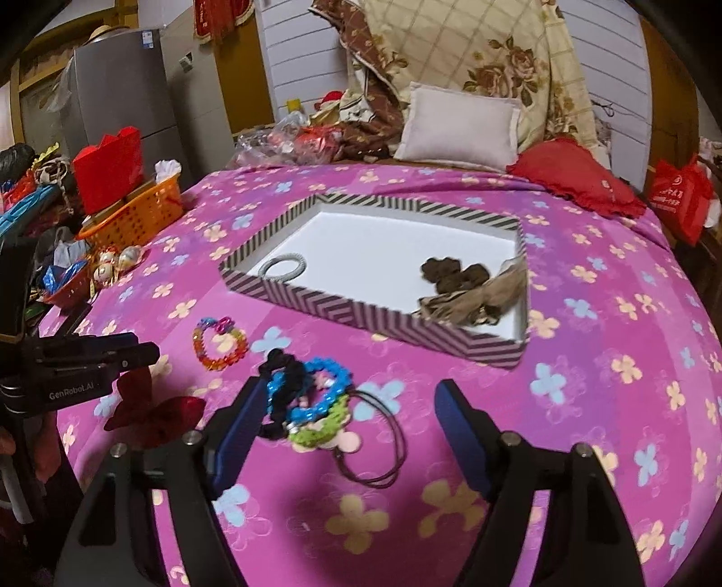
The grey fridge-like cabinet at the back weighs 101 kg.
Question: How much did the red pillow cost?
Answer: I can't tell its price from the photo.

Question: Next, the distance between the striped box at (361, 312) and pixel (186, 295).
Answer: 26.0 centimetres.

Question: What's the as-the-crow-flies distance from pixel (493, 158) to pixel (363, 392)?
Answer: 82.8 centimetres.

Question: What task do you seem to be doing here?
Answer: Sorting hair ties and bracelets

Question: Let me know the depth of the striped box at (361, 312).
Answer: 23.3 centimetres.

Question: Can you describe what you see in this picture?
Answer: Gripper jaws reach over a bed with a pink and purple floral cover, where colourful bands and bracelets lie near a shallow white box with striped sides, with pillows, baskets and a grey fridge-like cabinet behind.

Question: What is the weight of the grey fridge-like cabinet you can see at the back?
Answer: 101 kg

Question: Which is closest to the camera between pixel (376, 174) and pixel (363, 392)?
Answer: Pixel (363, 392).

